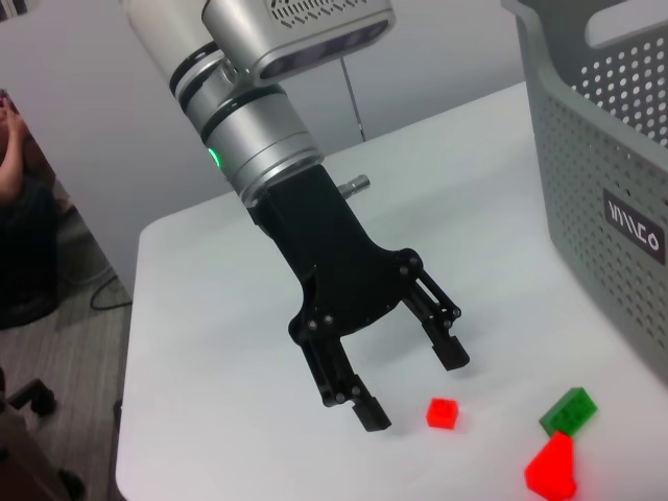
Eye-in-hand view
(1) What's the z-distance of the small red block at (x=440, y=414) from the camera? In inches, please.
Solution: Roughly 15.2 in from the viewpoint.
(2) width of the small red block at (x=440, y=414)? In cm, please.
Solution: It measures about 1.8 cm.
